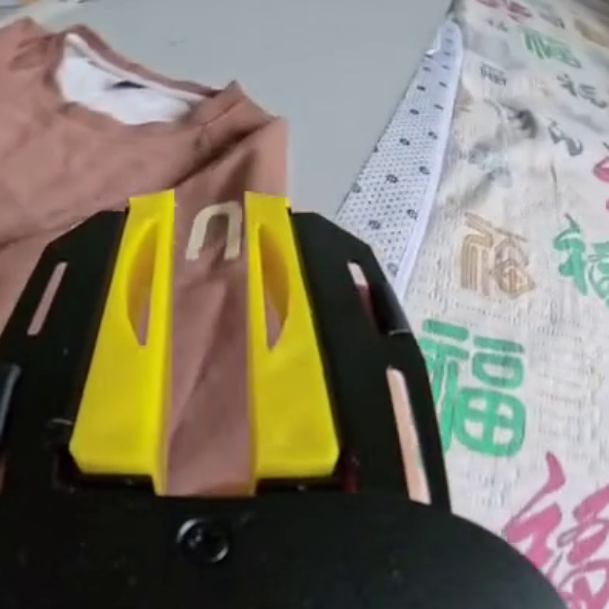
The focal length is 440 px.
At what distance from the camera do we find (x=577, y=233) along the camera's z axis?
1.414 feet

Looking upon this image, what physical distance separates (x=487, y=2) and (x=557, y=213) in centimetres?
78.3

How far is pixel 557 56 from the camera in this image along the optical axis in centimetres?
76.5

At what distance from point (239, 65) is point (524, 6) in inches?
38.94

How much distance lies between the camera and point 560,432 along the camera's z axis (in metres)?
0.306

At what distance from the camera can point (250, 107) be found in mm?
359

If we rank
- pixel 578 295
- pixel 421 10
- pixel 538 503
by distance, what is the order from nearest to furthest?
pixel 538 503 → pixel 578 295 → pixel 421 10

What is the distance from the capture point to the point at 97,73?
0.368m

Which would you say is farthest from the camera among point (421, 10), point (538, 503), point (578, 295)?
point (421, 10)

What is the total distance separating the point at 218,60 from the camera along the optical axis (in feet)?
1.494

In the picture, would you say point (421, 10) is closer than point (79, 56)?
No

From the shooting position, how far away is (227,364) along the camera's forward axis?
0.844 feet

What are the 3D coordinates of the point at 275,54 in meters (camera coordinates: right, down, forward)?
(-0.028, -0.311, 0.491)

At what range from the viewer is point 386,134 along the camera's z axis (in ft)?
1.432

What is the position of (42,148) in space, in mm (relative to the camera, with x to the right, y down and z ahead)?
(-210, -120, 293)

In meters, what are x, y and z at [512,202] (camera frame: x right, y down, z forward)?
(0.220, -0.095, 0.430)

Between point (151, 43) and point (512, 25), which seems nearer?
point (151, 43)

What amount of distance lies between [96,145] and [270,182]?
0.483 ft

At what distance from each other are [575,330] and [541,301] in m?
0.041

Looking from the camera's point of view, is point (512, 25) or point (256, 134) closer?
point (256, 134)

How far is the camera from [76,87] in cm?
34.5

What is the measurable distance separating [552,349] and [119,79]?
47.3 centimetres

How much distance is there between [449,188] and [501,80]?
1.125ft
